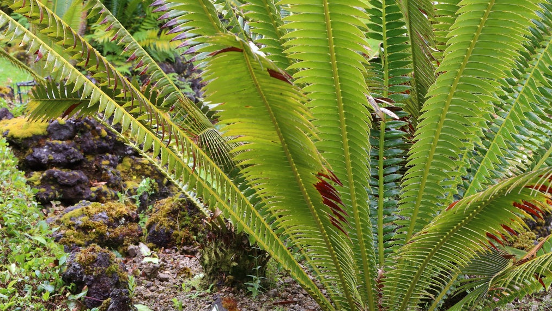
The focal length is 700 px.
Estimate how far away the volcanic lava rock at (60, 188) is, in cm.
396.9
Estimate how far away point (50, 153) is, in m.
4.17
